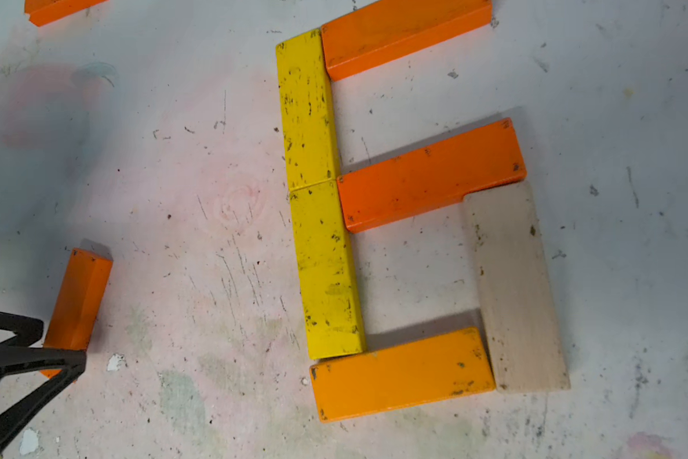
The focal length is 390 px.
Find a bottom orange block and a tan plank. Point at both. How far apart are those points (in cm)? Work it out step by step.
Bottom orange block: pixel (434, 369), depth ≈ 18.9 cm
Tan plank: pixel (501, 214), depth ≈ 18.6 cm
Difference across the image ≈ 7.5 cm
Depth difference = 18.9 - 18.6 = 0.3 cm
Total distance = sqrt(difference across the image^2 + depth difference^2) = sqrt(7.5^2 + 0.3^2) = 7.5 cm
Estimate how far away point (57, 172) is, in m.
0.334
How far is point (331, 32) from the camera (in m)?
0.234
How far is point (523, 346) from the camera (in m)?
0.176
